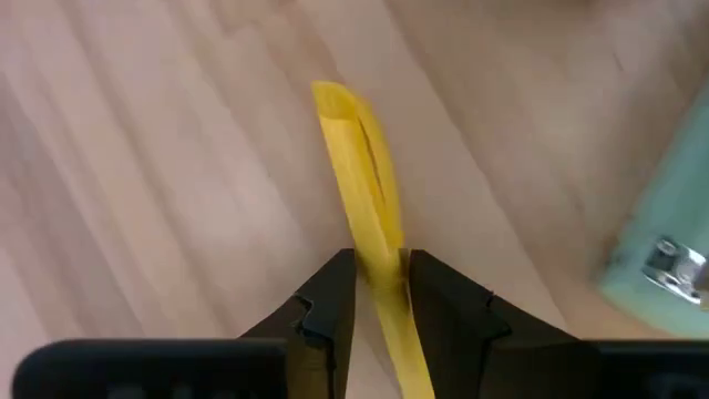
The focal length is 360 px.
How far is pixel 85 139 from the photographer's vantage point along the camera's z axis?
0.110 metres

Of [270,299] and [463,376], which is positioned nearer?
[463,376]

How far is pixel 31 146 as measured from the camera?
0.362ft

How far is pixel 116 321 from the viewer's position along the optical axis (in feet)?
0.361

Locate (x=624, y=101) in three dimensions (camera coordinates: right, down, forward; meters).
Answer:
(0.083, -0.031, 0.109)

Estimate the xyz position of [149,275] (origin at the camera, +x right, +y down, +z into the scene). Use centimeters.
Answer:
(-6.3, 2.2, 11.0)

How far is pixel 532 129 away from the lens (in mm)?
110

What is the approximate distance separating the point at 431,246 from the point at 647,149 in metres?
0.073

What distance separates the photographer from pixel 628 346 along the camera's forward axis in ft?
0.119

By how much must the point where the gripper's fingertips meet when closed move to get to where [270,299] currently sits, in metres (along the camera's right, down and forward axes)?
(-0.036, 0.011, 0.001)

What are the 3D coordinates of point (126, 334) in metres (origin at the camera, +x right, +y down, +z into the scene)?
(-0.069, 0.041, 0.110)

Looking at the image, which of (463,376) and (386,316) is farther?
(386,316)

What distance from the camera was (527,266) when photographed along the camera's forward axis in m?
0.110

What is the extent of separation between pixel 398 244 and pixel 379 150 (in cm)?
2.7

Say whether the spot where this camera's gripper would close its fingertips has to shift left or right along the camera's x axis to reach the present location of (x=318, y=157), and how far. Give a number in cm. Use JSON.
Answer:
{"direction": "left", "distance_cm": 2.1}

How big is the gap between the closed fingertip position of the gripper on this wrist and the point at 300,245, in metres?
0.027

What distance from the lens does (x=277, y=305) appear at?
0.110m

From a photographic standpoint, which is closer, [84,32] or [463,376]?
[463,376]

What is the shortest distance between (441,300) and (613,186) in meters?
0.072

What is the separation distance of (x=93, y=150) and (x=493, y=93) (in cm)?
12.4

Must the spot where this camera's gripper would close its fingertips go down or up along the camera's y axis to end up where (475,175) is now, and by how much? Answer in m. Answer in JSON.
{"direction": "up", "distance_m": 0.027}

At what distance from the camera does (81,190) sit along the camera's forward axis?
0.362ft

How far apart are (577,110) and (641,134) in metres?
0.021

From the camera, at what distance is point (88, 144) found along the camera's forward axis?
0.110 metres
